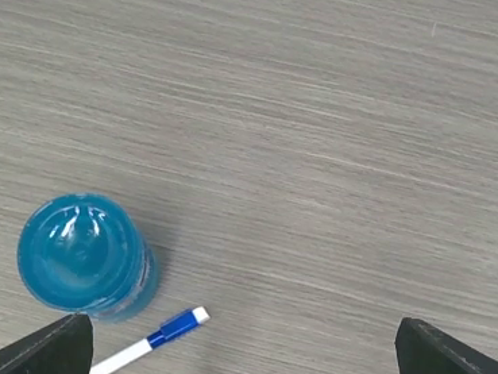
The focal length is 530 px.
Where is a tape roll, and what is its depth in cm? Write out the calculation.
Pixel: (85, 255)
Opposite edges: (41, 301), (134, 221)
Span in the image = sqrt((134 - 41)**2 + (301 - 221)**2) = 123 px
Physical span ~ 6.3 cm
Depth = focal length * physical span / span in the image = 530 * 6.3 / 123 = 27.1 cm
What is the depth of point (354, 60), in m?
0.38
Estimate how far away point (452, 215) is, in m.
0.36
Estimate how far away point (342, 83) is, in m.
0.38
